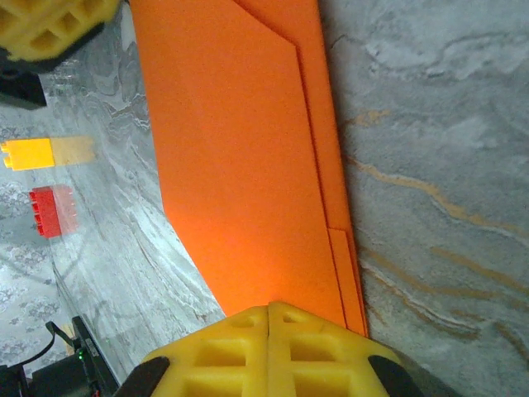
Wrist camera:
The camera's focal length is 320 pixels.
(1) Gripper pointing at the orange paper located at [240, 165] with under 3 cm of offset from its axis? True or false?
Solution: False
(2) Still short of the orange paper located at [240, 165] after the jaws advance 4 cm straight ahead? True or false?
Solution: False
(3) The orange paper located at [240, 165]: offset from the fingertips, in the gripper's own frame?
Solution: Left: 0.8 cm, then up: 4.1 cm, then forward: 1.8 cm
